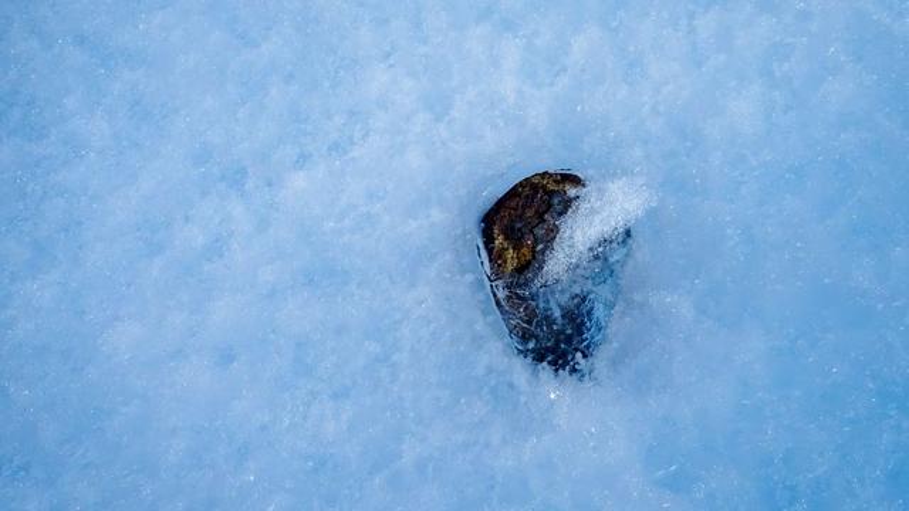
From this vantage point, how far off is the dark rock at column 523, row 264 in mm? About 622 millimetres
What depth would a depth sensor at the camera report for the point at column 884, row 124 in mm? About 636 millimetres
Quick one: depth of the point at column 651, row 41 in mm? About 645 millimetres
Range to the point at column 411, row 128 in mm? About 643 millimetres
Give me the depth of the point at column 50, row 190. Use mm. About 648 millimetres
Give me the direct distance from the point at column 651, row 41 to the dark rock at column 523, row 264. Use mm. About 161 millimetres
